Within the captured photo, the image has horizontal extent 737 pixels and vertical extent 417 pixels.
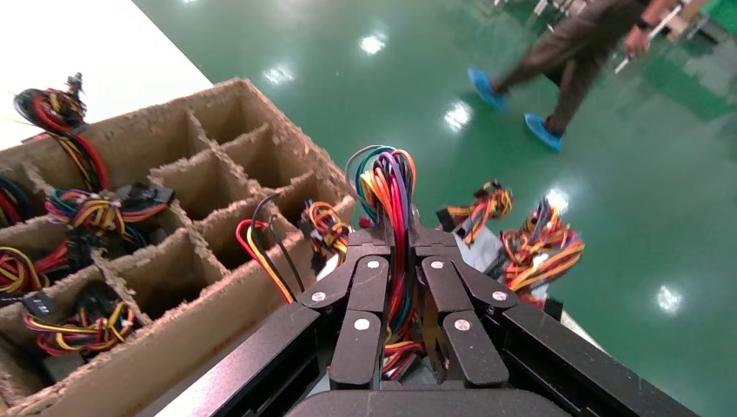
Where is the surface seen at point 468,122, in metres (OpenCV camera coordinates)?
(0.623, -0.587, 2.452)

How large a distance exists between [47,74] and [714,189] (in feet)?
13.51

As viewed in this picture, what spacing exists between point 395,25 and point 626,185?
2.02 m

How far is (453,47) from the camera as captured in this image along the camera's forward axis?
2905 millimetres

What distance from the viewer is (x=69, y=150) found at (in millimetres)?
436

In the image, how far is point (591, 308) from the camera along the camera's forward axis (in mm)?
1944

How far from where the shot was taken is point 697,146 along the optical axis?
3367 mm

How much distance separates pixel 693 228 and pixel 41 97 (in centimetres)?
344.4

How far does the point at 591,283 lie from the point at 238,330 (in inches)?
81.34

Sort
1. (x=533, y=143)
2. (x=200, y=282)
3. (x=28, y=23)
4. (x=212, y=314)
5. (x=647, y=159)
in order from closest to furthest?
(x=212, y=314) → (x=200, y=282) → (x=28, y=23) → (x=533, y=143) → (x=647, y=159)

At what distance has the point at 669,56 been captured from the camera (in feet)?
14.44

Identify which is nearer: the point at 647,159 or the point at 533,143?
the point at 533,143

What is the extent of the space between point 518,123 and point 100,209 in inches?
104.97

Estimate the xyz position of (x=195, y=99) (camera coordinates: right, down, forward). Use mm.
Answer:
(-246, -157, 524)

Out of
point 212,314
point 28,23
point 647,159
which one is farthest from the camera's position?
point 647,159

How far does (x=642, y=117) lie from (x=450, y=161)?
2299mm

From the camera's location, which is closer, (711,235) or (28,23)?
(28,23)

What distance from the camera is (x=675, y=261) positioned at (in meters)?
2.37

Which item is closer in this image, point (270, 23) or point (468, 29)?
point (270, 23)

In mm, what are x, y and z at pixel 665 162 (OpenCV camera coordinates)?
(2370, -409, 3030)

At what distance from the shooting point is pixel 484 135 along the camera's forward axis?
2.44m

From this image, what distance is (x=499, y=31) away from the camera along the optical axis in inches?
130.72

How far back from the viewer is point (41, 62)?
0.80 metres
